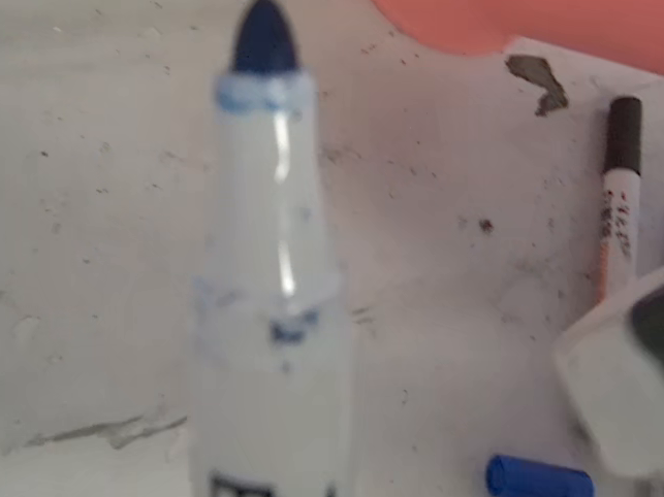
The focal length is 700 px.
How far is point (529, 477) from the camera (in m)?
0.232
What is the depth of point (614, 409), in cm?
12.3
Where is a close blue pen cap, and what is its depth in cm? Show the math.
Pixel: (533, 485)
Edges: (486, 474), (594, 495)
Apparent span = sqrt((594 - 486)**2 + (495 - 474)**2) = 110 px
Physical span ~ 3.8 cm
Depth = focal length * physical span / apparent span = 700 * 3.8 / 110 = 24.2 cm
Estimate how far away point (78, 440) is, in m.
0.203
